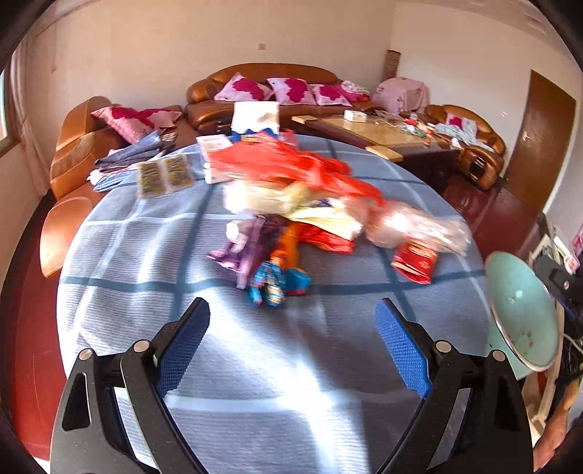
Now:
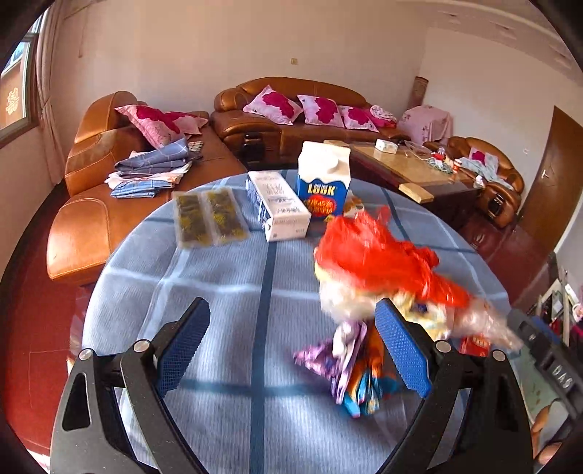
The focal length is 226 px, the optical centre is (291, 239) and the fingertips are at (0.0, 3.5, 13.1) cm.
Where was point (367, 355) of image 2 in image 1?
[271, 248]
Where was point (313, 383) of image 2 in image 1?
[225, 277]
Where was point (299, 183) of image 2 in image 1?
[234, 136]
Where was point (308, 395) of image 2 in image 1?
[219, 287]
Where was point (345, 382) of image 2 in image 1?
[245, 269]
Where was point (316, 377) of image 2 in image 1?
[227, 272]
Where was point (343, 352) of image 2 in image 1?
[238, 238]
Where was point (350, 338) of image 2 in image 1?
[246, 226]
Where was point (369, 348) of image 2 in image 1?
[275, 243]
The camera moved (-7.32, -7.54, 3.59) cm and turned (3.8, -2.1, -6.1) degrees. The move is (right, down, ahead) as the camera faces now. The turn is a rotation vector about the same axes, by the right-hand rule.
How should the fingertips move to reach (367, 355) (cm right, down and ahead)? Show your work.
Same point in image 1: (271, 248)
Lens distortion: too large to triangulate
Depth ≈ 16.0 cm
Right of the camera ≈ 6.2 cm
Down from the camera ≈ 9.5 cm
From the fingertips = (right, down, depth) - fingertips = (6.2, 9.5, 16.0) - (0.0, 3.5, 13.1) = (6.2, 6.0, 2.9) cm
Between the fingers? no
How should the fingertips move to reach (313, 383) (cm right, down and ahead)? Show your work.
Same point in image 1: (225, 277)
Lens distortion: too large to triangulate
Depth ≈ 15.5 cm
Right of the camera ≈ 1.8 cm
Down from the camera ≈ 11.6 cm
From the fingertips = (right, down, depth) - fingertips = (1.8, 11.6, 15.5) - (0.0, 3.5, 13.1) = (1.8, 8.1, 2.4) cm
Between the fingers? no
